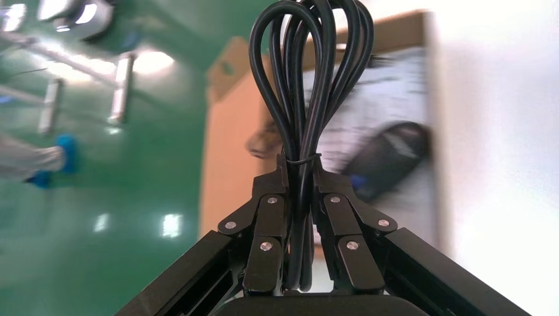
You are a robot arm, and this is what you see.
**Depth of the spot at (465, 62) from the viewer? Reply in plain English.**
The spot at (465, 62) sits about 30.1 cm away.

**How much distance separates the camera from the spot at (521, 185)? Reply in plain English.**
Somewhere near 26.4 cm.

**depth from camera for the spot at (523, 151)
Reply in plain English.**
The depth is 26.8 cm.

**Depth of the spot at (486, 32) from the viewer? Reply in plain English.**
Depth: 29.7 cm.

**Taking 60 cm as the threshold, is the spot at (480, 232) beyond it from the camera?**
no

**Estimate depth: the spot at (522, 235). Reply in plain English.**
25.7 cm.

